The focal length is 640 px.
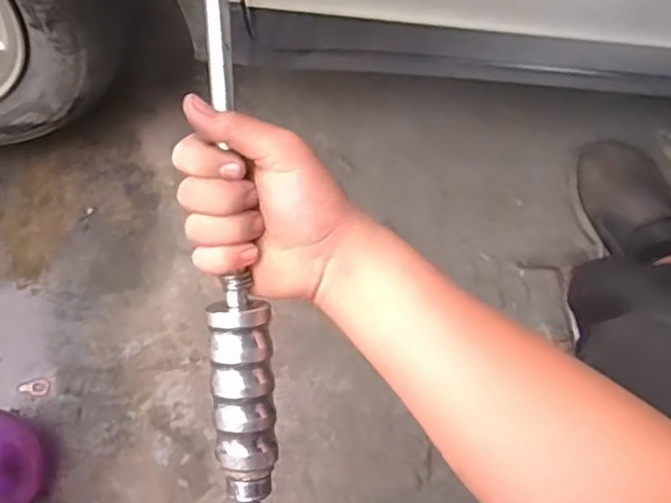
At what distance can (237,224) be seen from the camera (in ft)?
1.328

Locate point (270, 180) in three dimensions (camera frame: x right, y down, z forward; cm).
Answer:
(-4.3, -4.2, 39.6)

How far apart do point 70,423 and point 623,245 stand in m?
0.740

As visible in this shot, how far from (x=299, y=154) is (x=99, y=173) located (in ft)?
1.959

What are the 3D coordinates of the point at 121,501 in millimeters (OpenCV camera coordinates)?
(-271, 315, 752)

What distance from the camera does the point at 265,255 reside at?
417 mm

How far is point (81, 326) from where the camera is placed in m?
0.821

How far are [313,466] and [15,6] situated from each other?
0.594 meters

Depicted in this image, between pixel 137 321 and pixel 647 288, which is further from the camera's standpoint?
pixel 137 321

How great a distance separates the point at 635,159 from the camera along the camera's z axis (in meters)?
0.914

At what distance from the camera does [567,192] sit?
932 mm

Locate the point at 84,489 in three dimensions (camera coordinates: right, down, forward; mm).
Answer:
(-323, 305, 760)

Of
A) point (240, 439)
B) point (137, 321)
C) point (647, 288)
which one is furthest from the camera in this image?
point (137, 321)

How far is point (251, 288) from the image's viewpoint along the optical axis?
1.425ft

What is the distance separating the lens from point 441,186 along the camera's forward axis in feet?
3.037

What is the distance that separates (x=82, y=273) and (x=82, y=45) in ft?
1.132

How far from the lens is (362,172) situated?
87.7 centimetres

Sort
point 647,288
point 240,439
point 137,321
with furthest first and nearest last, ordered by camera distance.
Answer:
point 137,321 → point 647,288 → point 240,439

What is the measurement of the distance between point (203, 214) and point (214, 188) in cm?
1.7

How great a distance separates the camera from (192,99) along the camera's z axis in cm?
37.9

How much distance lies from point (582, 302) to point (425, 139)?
32.0 cm

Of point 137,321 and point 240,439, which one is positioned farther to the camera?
point 137,321
